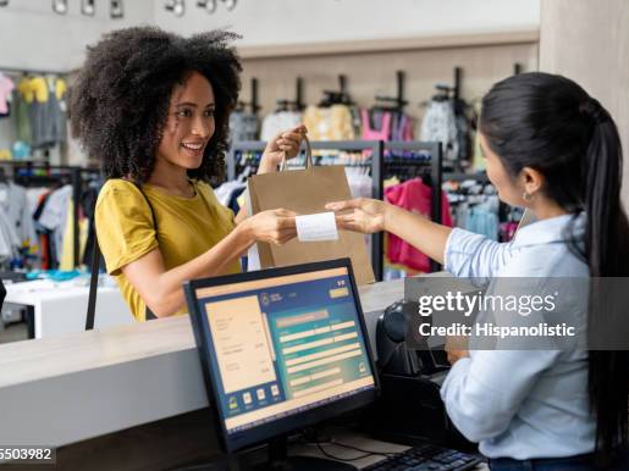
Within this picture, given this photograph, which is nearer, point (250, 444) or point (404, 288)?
point (250, 444)

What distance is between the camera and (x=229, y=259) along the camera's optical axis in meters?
2.05

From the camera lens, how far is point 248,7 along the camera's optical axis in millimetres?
9701

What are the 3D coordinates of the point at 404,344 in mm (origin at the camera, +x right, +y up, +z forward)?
(210, -254, 2040)

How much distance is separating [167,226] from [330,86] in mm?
7056

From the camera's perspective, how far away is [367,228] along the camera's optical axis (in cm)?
185

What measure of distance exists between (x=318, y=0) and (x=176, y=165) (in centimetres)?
712

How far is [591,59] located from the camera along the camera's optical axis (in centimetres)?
312

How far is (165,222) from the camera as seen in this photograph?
2227mm

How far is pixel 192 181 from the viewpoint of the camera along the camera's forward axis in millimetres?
2529

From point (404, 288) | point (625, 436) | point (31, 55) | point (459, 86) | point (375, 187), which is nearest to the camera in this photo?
point (625, 436)

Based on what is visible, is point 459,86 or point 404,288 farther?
point 459,86

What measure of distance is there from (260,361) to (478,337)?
417 millimetres

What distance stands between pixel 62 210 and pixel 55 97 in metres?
1.98

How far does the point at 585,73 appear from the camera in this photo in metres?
3.11

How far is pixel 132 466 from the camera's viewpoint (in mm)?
1814

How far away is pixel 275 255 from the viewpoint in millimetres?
2292

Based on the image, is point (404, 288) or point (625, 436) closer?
point (625, 436)

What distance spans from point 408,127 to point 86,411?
7.25 metres

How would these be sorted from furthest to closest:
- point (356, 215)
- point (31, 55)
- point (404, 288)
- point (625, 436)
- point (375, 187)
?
point (31, 55)
point (375, 187)
point (404, 288)
point (356, 215)
point (625, 436)

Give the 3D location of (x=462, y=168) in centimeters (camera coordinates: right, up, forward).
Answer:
(138, 62, 820)

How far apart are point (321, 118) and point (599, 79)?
19.1ft

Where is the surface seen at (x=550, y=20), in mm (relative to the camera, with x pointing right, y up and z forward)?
(855, 782, 3174)
